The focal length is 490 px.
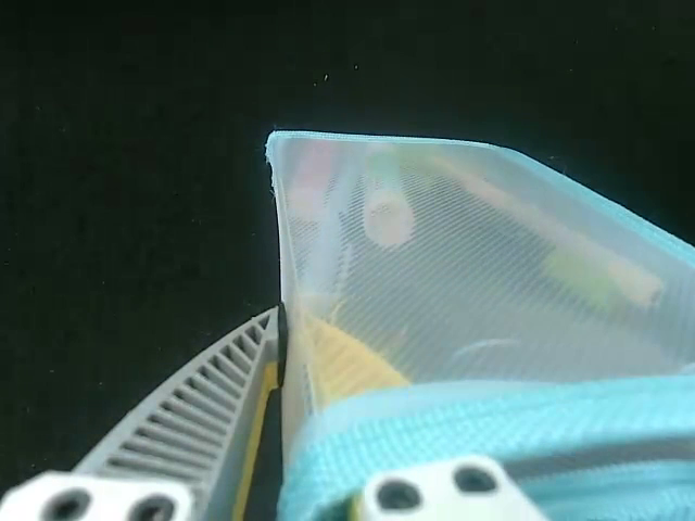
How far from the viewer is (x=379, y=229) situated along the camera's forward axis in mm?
221

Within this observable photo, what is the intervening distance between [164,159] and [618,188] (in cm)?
25.7

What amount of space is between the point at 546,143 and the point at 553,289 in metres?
0.12

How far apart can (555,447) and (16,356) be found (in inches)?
9.66

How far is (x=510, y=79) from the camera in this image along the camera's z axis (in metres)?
0.30

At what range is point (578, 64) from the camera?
30.5 centimetres

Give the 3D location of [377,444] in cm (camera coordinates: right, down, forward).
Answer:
(0.7, 3.3, 8.6)

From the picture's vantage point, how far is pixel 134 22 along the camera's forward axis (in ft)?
0.96

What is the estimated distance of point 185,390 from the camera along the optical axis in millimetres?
99

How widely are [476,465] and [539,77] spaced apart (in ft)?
0.93

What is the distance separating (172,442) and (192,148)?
8.43 inches

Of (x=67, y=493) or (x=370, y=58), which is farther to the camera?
(x=370, y=58)

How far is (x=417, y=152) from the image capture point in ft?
0.87

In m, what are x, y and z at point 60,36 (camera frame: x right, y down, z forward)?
(-0.160, -0.126, 0.287)

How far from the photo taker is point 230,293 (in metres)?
0.26

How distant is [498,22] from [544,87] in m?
0.05

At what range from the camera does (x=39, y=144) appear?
269 millimetres

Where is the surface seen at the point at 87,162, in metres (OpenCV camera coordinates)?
(-0.134, -0.050, 0.268)

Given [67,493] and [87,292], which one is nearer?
[67,493]

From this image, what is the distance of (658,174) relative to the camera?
290mm

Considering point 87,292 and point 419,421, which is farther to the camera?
point 87,292
